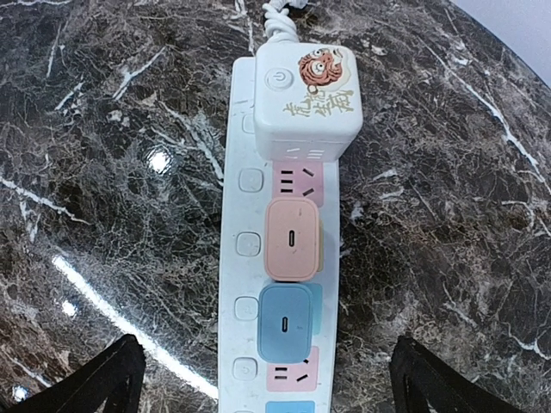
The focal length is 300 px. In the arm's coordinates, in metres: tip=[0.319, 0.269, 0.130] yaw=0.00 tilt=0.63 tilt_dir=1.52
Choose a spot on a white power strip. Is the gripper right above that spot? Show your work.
White power strip: pixel (250, 389)
Spot straight below the gripper: (265, 328)
Error right in the picture ≈ -0.010 m
Error up in the picture ≈ -0.054 m
Picture right, in the arm's axes = (cos(yaw), sin(yaw)) = (cos(0.00), sin(0.00)) = (1.000, 0.000)
Picture up, in the arm's axes = (-sin(yaw), cos(yaw)) = (0.000, 1.000)
Move = error right × picture right + error up × picture up = -0.010 × (1.000, 0.000) + (-0.054) × (0.000, 1.000) = (-0.010, -0.054) m
Target = tip + move = (0.319, 0.269) + (-0.010, -0.054) = (0.309, 0.215) m
Distance to move = √((-0.010)² + (-0.054)²) = 0.055 m
Lined up (within 0.02 m)? 0.055 ≥ 0.02, so no
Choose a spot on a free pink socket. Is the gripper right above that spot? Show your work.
Free pink socket: pixel (286, 378)
Spot straight below the gripper: (265, 328)
Error right in the picture ≈ 0.014 m
Error up in the picture ≈ -0.046 m
Picture right, in the arm's axes = (cos(yaw), sin(yaw)) = (cos(0.00), sin(0.00)) = (1.000, 0.000)
Picture up, in the arm's axes = (-sin(yaw), cos(yaw)) = (0.000, 1.000)
Move = error right × picture right + error up × picture up = 0.014 × (1.000, 0.000) + (-0.046) × (0.000, 1.000) = (0.014, -0.046) m
Target = tip + move = (0.319, 0.269) + (0.014, -0.046) = (0.333, 0.223) m
Distance to move = √(0.014² + (-0.046)²) = 0.048 m
Lined up (within 0.02 m)? 0.048 ≥ 0.02, so no
